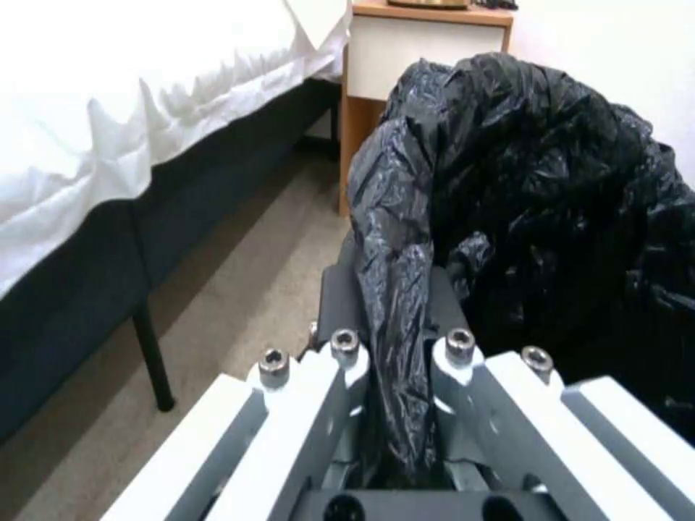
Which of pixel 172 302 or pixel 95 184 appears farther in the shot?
pixel 172 302

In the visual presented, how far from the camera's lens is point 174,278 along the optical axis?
0.855 metres

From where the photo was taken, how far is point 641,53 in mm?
1029

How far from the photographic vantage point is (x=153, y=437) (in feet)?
1.892

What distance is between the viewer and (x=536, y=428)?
6.4 cm

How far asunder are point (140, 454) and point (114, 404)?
104 mm

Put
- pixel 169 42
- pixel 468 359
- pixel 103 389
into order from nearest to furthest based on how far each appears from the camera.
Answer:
1. pixel 468 359
2. pixel 169 42
3. pixel 103 389

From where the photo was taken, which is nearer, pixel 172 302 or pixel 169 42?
pixel 169 42

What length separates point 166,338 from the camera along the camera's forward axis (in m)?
0.724

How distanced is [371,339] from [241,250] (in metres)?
0.902

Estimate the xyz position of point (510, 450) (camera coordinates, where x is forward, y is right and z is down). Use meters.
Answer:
(0.072, 0.034, 0.030)

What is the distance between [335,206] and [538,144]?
0.983m

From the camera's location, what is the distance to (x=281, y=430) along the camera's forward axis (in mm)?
69

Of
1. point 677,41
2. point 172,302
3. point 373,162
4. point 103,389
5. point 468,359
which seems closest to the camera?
point 468,359

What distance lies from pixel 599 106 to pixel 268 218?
97.3 cm

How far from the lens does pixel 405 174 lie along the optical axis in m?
0.112

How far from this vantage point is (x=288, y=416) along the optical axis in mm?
72

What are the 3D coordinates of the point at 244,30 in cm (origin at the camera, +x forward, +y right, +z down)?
(54.6, -16.0, -26.8)

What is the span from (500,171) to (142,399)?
0.671 metres

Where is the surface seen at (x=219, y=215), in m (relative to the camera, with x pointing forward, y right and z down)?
(0.655, -0.237, -0.061)

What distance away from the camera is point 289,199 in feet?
3.794

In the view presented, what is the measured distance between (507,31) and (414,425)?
875 millimetres

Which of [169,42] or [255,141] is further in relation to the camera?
[255,141]
